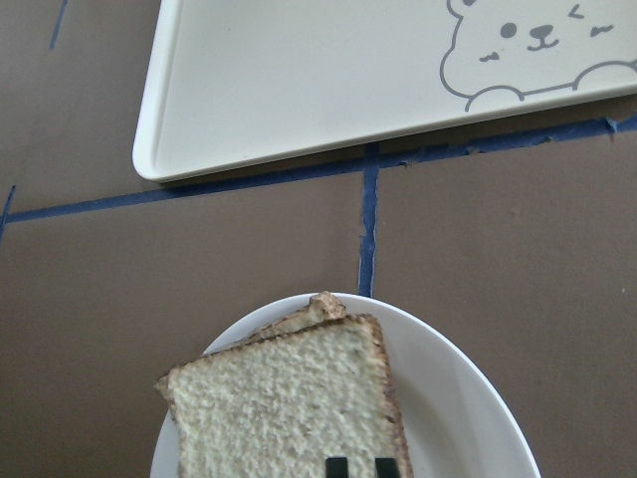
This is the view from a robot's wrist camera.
**which one closer to camera, the surface at (62, 221) or the surface at (406, 136)?**
the surface at (406, 136)

**How far from the camera would you say the surface at (366, 176) is, in centimeters?**
about 28.5 cm

**Who's farther from the camera here, the surface at (598, 140) or the surface at (3, 234)?**
the surface at (3, 234)

**Tell me the distance from the viewpoint to the surface at (139, 349). (in centimeters)**
about 33.2 cm

**Say the depth of the surface at (162, 75). (in centimeters)**
about 40.4 cm

**Judging from the image, how far is the surface at (366, 176) from the surface at (139, 349), in centimeters?**
about 20.3 cm

